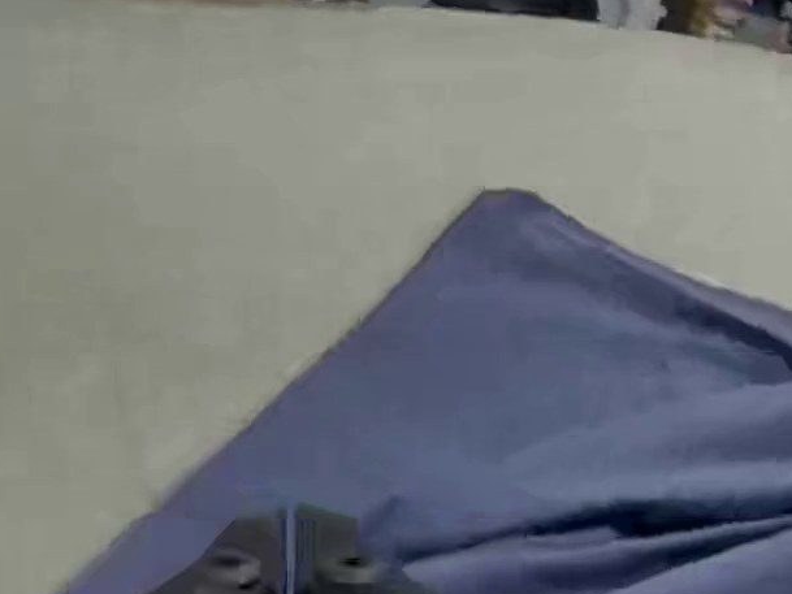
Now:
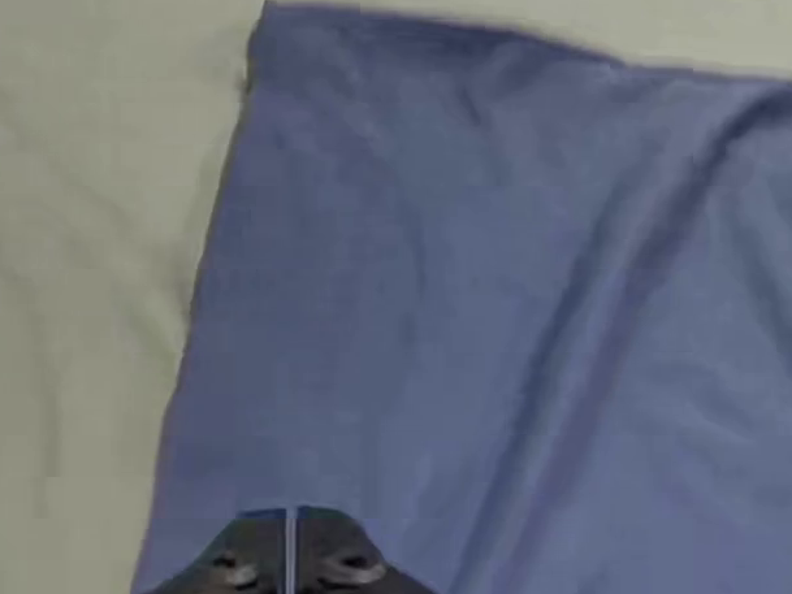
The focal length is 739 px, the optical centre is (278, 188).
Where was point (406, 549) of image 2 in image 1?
out of view
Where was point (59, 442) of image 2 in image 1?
out of view
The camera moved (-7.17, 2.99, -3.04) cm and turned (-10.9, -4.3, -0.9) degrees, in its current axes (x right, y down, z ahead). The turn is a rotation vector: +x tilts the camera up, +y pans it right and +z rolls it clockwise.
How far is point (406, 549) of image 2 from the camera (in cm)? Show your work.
Match in image 1: out of view, so can't triangulate
Depth ≈ 20.7 cm
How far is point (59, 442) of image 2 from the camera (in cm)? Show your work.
Match in image 1: out of view, so can't triangulate
Depth ≈ 22.7 cm
